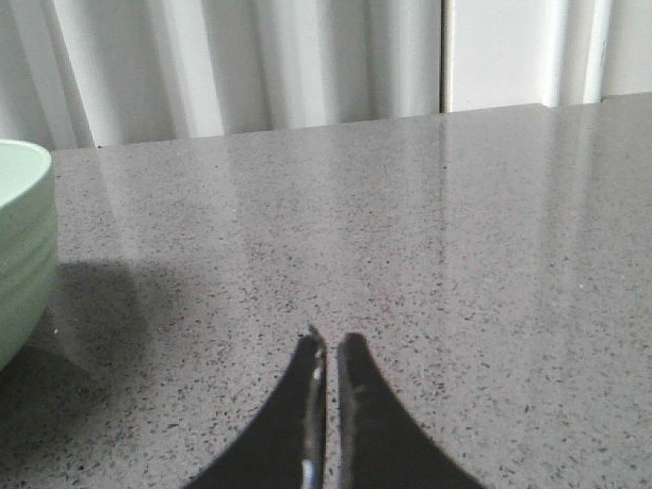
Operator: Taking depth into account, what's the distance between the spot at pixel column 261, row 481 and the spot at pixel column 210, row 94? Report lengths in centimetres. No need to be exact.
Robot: 61
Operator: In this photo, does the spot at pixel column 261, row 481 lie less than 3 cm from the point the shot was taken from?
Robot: Nope
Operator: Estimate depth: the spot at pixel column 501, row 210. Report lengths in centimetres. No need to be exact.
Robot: 38
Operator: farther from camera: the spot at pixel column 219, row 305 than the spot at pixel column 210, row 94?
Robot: Nope
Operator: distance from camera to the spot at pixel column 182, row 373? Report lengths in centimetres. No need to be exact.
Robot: 25
